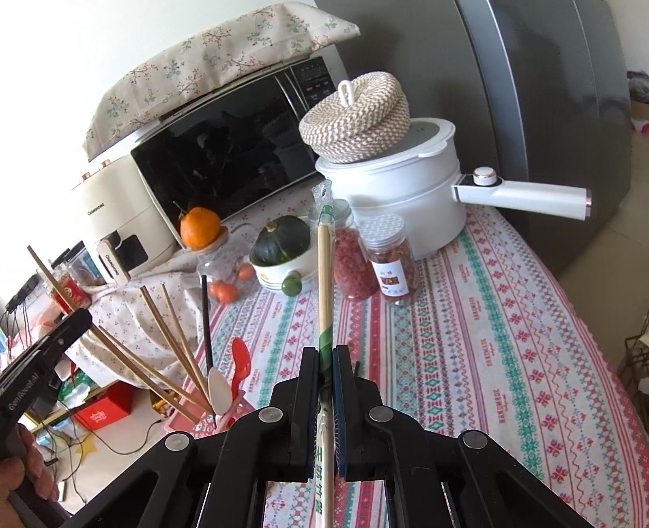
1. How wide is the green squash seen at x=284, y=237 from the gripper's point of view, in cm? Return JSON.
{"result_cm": 11.0}
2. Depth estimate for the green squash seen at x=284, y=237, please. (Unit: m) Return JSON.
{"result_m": 0.488}
